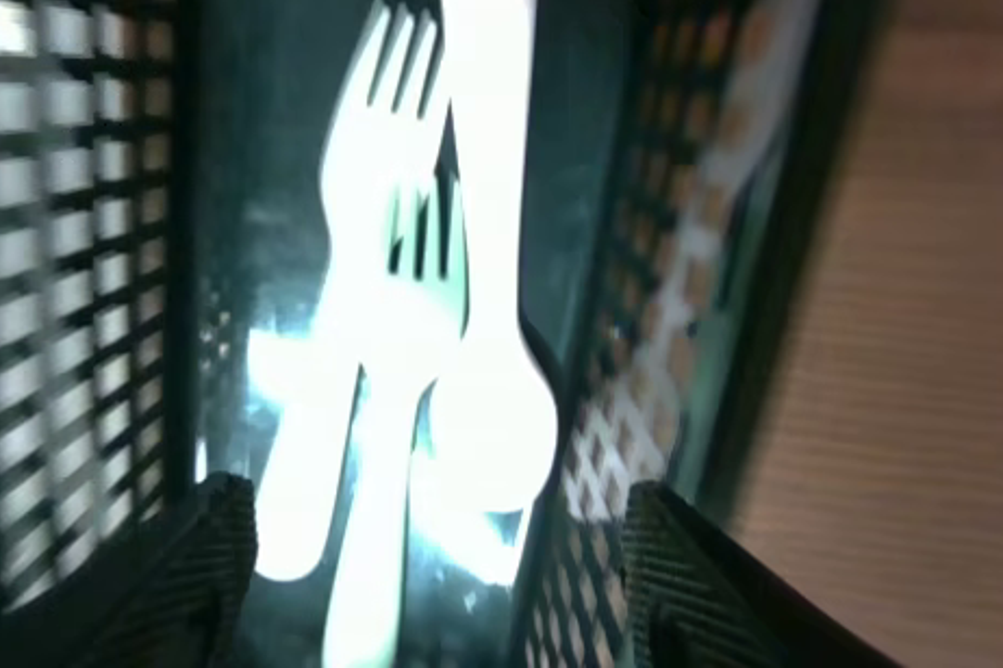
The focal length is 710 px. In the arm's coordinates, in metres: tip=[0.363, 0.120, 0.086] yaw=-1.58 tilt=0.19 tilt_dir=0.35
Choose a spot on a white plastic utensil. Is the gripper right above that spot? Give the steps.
White plastic utensil: pixel (491, 397)
Spot straight below the gripper: (459, 323)
Gap right in the image ≈ 0.009 m
Gap up in the image ≈ -0.021 m
Image right, in the arm's axes = (cos(yaw), sin(yaw)) = (cos(-1.58), sin(-1.58)) = (-0.009, -1.000)
Image up, in the arm's axes = (-sin(yaw), cos(yaw)) = (1.000, -0.009)
Move = gap right * image right + gap up * image up = 0.009 * (-0.009, -1.000) + (-0.021) * (1.000, -0.009) = (-0.021, -0.009) m
New position = tip + move = (0.363, 0.120) + (-0.021, -0.009) = (0.342, 0.111) m
Length of the move = sqrt((-0.021)^2 + (-0.009)^2) = 0.023 m
Lined up (within 0.02 m)? 0.023 >= 0.02, so no
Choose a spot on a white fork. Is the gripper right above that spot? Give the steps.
White fork: pixel (385, 137)
Spot straight below the gripper: (459, 323)
Gap right in the image ≈ -0.018 m
Gap up in the image ≈ 0.047 m
Image right, in the arm's axes = (cos(yaw), sin(yaw)) = (cos(-1.58), sin(-1.58)) = (-0.009, -1.000)
Image up, in the arm's axes = (-sin(yaw), cos(yaw)) = (1.000, -0.009)
Move = gap right * image right + gap up * image up = -0.018 * (-0.009, -1.000) + 0.047 * (1.000, -0.009) = (0.047, 0.018) m
New position = tip + move = (0.363, 0.120) + (0.047, 0.018) = (0.410, 0.138) m
Length of the move = sqrt(0.047^2 + 0.018^2) = 0.050 m
Lined up (within 0.02 m)? 0.050 >= 0.02, so no
